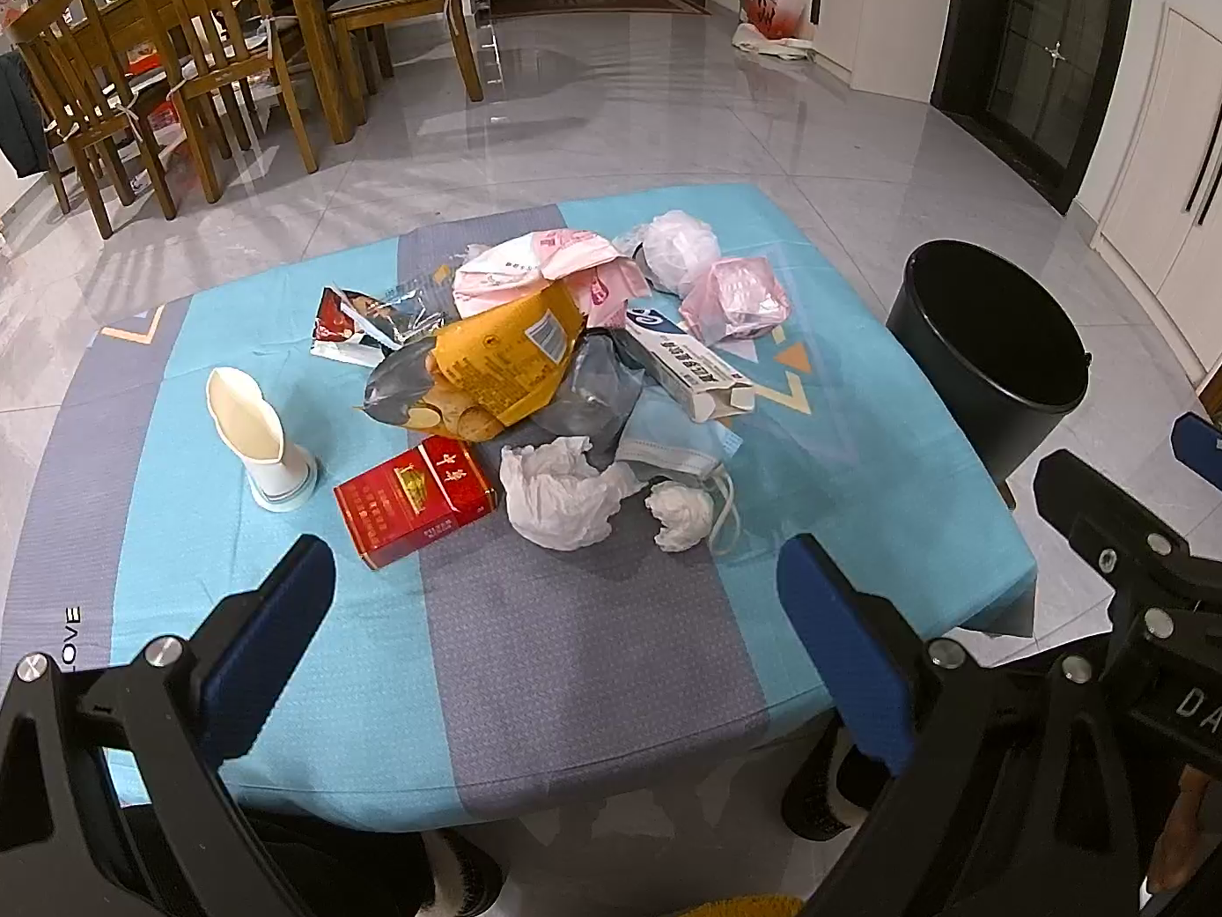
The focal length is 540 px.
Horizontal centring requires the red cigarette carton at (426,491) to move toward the right.
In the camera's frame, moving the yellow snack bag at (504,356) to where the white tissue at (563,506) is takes 3cm right, 8cm down and 1cm forward.
